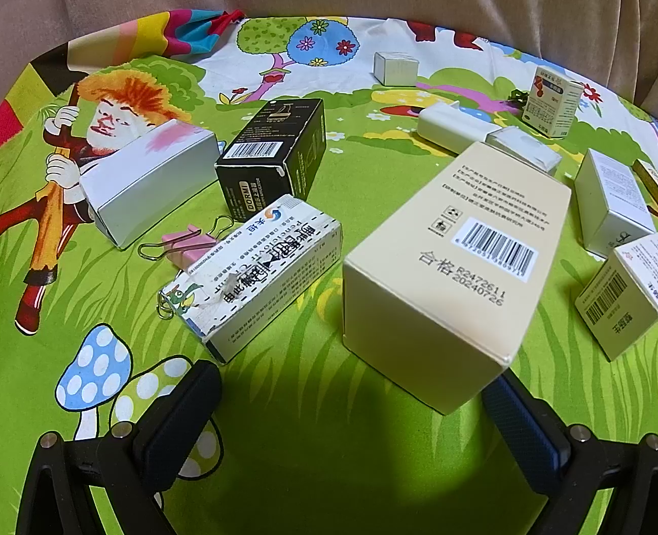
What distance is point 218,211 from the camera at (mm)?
176 mm

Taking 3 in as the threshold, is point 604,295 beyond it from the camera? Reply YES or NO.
YES

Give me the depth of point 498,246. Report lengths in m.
0.081 m

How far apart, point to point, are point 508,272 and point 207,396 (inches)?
4.1 in

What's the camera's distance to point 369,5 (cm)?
30.9 cm

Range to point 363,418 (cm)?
10.2 cm

